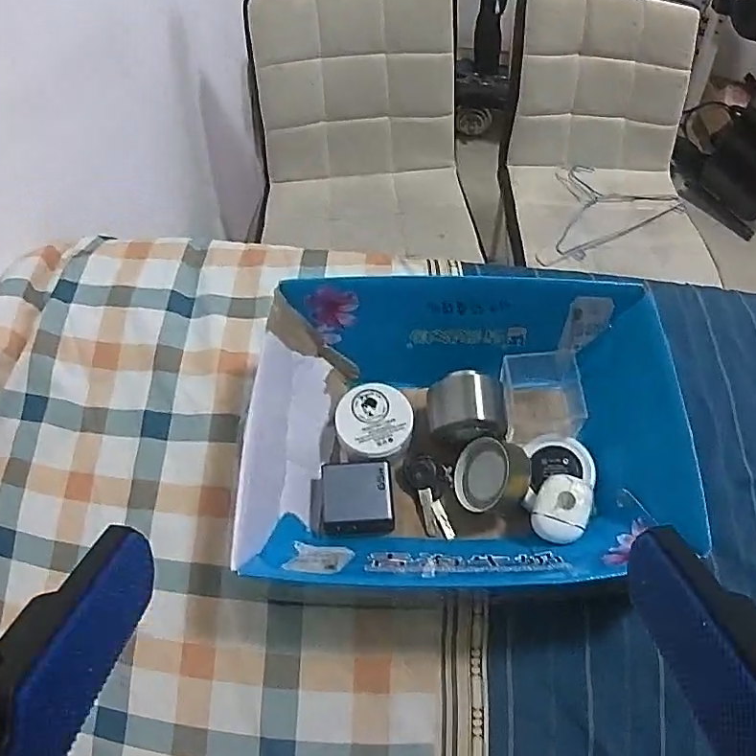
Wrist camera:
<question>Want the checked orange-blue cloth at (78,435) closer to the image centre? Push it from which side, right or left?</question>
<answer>Left</answer>
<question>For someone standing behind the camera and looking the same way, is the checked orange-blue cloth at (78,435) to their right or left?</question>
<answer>Left</answer>
